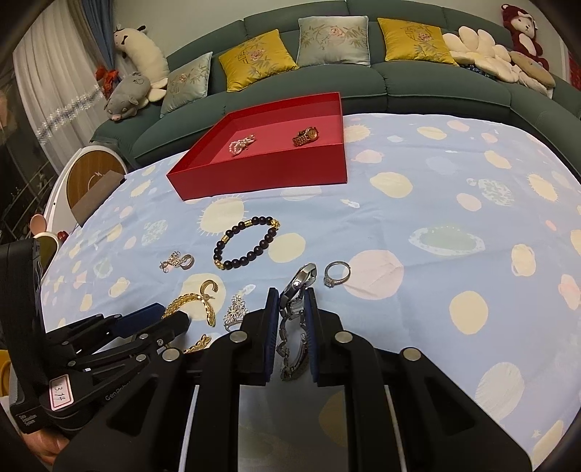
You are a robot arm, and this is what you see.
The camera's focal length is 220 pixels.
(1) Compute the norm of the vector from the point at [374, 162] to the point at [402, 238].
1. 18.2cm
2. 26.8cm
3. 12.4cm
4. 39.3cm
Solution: 3.
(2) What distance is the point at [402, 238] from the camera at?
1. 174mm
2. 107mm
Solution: 1.
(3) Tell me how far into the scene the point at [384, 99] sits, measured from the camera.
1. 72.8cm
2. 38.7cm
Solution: 1.
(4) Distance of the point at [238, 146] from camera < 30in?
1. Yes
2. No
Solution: 1.
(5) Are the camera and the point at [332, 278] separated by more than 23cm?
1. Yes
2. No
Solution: 2.
